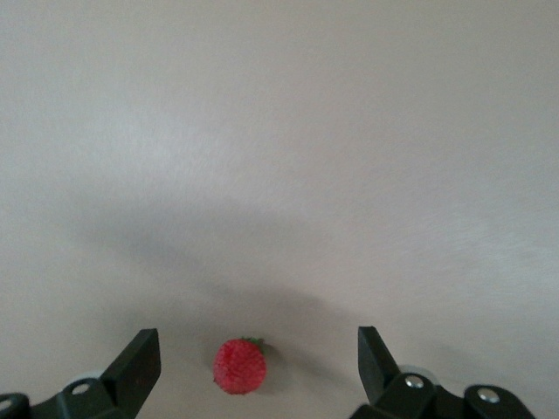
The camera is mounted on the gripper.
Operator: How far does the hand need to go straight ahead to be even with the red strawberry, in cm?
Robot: 1.9
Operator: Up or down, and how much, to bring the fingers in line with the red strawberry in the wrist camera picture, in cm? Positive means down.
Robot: 2.8
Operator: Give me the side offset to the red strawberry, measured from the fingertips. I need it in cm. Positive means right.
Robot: -1.2
